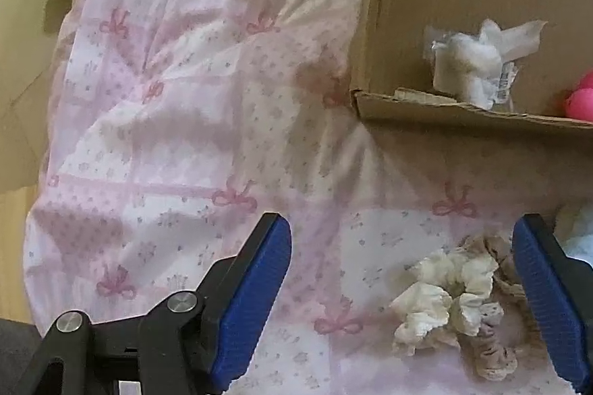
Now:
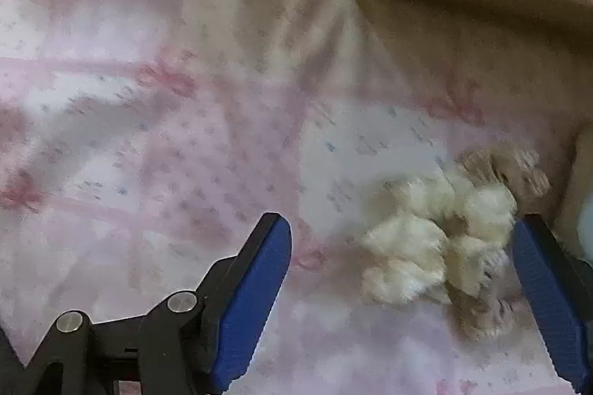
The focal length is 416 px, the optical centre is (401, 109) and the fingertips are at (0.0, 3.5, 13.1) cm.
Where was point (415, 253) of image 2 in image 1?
[425, 306]
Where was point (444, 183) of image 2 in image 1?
[446, 259]
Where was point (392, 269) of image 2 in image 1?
[410, 319]
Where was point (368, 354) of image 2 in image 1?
out of view
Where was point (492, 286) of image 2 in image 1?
[494, 333]
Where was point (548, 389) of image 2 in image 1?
out of view
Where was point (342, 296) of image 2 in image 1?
[378, 353]
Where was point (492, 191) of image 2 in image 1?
[481, 260]
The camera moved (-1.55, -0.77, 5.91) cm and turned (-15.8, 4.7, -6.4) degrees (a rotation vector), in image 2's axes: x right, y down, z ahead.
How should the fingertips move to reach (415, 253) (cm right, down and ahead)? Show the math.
In image 1: (425, 306)
Lens distortion: too large to triangulate
Estimated depth ≈ 12.6 cm
Right of the camera ≈ 0.4 cm
Down from the camera ≈ 4.6 cm
Offset = (right, down, depth) - fingertips = (0.4, 4.6, 12.6) - (0.0, 3.5, 13.1) = (0.4, 1.1, -0.5) cm
Between the fingers? yes
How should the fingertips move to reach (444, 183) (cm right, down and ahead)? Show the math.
In image 1: (446, 259)
Lens distortion: small
With the camera's turn undone = (446, 259) rotated by (15.8, -4.7, 6.4) degrees = (400, 140)
Shift in x = 400 - 444 = -44 px
Pixels from centre = 400 - 401 = -1 px
Depth = (focal length · move right - pixels from centre · move ahead) / shift = (416 · (-1.55) - (-1) · 5.91) / (-44) = (-644.8 - (-5.91)) / (-44) = -638.89 / (-44) = 14.5 cm
Right of the camera = (x - centre x) · depth / focal length = (444 - 401) · 14.5 / 416 = 1.5 cm
Down from the camera = (y - centre y) · depth / focal length = (183 - 109) · 14.5 / 416 = 2.6 cm
Offset = (right, down, depth) - fingertips = (1.5, 2.6, 14.5) - (0.0, 3.5, 13.1) = (1.5, -0.9, 1.4) cm
Between the fingers? no
